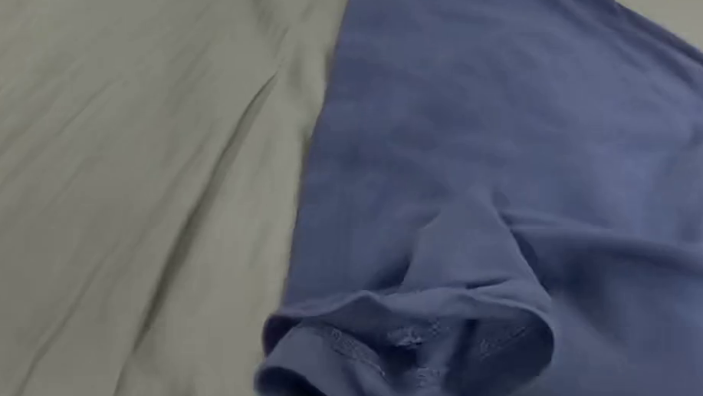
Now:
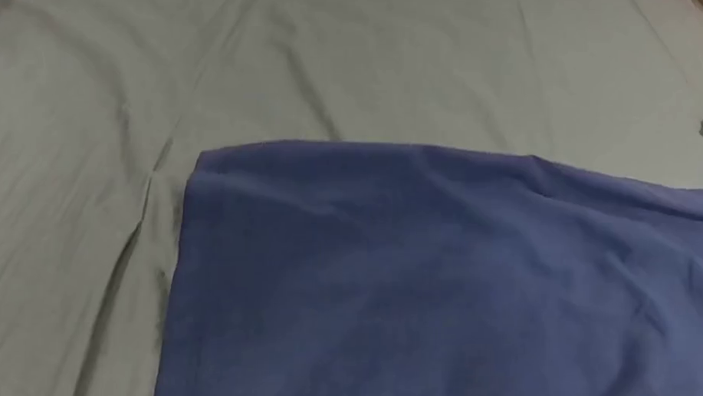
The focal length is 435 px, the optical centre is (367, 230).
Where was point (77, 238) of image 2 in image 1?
[196, 75]
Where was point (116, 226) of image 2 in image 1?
[248, 68]
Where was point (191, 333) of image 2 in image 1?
[348, 186]
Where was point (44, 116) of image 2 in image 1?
out of view
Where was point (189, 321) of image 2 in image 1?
[346, 173]
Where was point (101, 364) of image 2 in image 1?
[220, 209]
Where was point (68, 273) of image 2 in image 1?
[182, 108]
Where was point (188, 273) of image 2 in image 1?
[344, 124]
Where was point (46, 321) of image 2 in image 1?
[145, 156]
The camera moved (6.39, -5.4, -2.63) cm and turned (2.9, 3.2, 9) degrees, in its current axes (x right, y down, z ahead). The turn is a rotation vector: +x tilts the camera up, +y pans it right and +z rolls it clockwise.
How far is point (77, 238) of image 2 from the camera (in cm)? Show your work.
Same point in image 1: (196, 75)
Lens distortion: too large to triangulate
Depth ~ 21.3 cm
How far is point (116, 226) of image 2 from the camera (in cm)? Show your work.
Same point in image 1: (248, 68)
Lens distortion: too large to triangulate
Depth ~ 22.0 cm
